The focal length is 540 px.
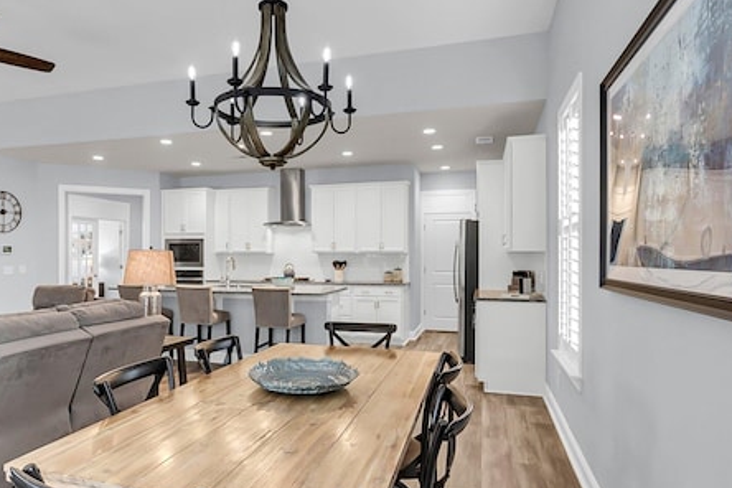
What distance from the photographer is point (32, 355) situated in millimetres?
2413

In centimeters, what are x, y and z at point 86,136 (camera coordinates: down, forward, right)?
(-117, 549, -302)

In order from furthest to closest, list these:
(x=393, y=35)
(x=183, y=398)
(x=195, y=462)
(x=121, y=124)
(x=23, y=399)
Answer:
(x=121, y=124) > (x=393, y=35) > (x=23, y=399) > (x=183, y=398) > (x=195, y=462)

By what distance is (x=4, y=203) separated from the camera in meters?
6.26

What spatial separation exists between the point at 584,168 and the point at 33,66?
11.0ft

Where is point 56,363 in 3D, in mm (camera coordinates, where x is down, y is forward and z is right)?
(618, 2591, -1596)

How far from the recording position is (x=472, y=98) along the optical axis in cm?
457

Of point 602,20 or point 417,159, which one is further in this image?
point 417,159

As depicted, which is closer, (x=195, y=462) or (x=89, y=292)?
(x=195, y=462)

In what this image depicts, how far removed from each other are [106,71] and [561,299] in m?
4.49

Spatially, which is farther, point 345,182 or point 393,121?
point 345,182

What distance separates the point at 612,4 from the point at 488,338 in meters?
3.07

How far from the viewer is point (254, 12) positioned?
152 inches

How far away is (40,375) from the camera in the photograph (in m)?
2.49

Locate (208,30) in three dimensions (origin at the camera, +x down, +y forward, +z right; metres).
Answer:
(-1.68, 4.12, -1.25)

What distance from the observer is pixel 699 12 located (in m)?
1.46

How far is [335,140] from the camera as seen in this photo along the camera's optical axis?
582 centimetres

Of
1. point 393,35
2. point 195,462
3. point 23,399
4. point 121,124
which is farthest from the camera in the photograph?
point 121,124

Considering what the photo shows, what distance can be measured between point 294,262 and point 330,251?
683 mm

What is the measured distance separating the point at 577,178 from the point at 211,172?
6.06 meters

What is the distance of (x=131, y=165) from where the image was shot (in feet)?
23.4

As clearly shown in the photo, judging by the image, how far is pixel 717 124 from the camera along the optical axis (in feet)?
4.45

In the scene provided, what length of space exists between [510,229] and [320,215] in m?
3.42
